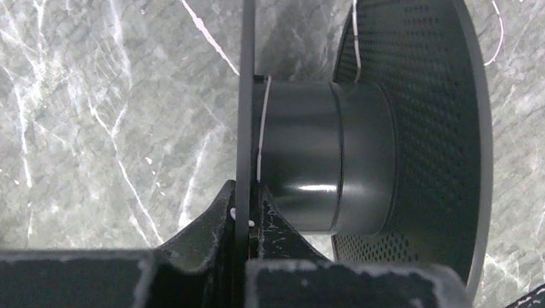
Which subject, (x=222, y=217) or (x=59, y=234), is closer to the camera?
(x=222, y=217)

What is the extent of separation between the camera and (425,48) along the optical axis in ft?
0.428

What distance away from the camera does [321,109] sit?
16.0 centimetres

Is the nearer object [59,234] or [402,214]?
[402,214]

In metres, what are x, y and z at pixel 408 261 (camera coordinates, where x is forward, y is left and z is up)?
(0.139, -0.052, -0.042)

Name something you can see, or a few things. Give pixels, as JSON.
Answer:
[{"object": "held flange", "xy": [247, 54]}]

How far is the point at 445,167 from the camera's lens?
117 mm

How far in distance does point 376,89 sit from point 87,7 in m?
0.218

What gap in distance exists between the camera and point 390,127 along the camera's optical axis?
15.6 cm

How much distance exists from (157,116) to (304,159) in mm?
168

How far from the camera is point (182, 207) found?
0.303 metres

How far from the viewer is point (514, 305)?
1.165 ft

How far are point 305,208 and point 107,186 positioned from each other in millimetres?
203

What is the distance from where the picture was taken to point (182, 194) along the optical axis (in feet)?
0.982

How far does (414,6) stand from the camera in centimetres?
13.9

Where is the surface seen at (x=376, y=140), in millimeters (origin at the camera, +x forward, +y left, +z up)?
(155, -45, 6)

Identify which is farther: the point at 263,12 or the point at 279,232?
the point at 263,12
